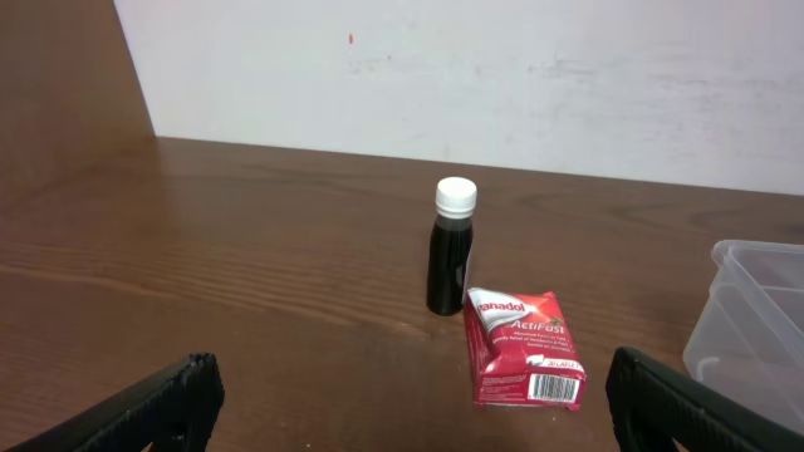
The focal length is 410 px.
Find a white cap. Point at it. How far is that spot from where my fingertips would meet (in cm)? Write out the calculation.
Where the fingertips would meet: pixel (400, 371), depth ≈ 9.5 cm
White cap: pixel (456, 193), depth ≈ 29.7 cm
Forward = object depth − fingertip depth = 29.7 − 9.5 = 20.2 cm
Right of the fingertips ≈ 3.8 cm
Down from the fingertips ≈ -5.8 cm
Straight-line distance = √(forward² + right² + down²) = √(20.2² + 3.8² + (-5.8)²) = 21.4 cm
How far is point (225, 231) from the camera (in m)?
0.452
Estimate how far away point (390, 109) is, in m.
0.592
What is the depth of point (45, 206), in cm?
49.3
